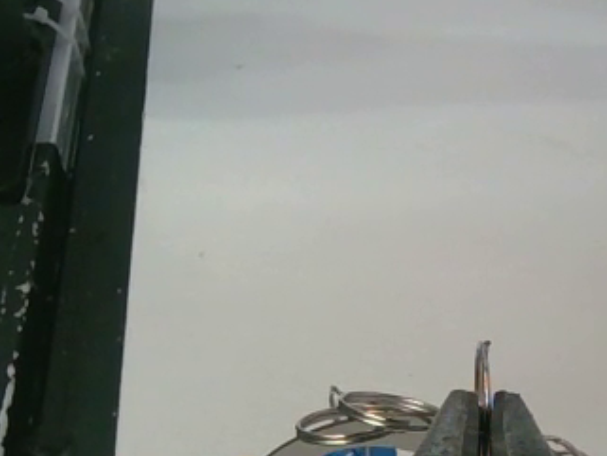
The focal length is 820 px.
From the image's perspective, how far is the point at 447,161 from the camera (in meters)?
0.452

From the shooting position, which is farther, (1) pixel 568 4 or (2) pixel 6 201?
(1) pixel 568 4

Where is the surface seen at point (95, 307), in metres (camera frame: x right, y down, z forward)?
(-0.091, 0.037, 0.398)

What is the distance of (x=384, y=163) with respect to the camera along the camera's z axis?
45.2cm

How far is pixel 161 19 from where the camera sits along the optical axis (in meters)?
0.536

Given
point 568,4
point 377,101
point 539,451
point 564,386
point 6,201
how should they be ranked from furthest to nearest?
1. point 568,4
2. point 377,101
3. point 6,201
4. point 564,386
5. point 539,451

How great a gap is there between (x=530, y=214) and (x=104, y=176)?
221 mm

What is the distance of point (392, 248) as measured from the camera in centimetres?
41.0

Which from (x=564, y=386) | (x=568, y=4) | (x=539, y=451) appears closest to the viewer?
(x=539, y=451)

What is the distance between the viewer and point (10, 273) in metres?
0.401

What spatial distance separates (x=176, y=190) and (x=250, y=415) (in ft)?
0.451

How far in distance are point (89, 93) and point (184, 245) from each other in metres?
0.133

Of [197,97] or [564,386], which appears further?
[197,97]

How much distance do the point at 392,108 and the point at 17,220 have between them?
20.3cm

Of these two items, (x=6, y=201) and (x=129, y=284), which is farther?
(x=6, y=201)

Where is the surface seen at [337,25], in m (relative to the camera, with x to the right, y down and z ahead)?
(0.024, -0.127, 0.538)

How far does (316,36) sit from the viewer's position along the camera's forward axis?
529 millimetres

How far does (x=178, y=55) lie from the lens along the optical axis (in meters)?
0.512

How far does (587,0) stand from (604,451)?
357 mm

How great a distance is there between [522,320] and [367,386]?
83 millimetres

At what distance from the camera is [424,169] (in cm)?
44.8

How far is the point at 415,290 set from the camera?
391 millimetres

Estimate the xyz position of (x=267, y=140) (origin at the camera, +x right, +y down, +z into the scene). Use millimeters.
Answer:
(-17, -46, 464)
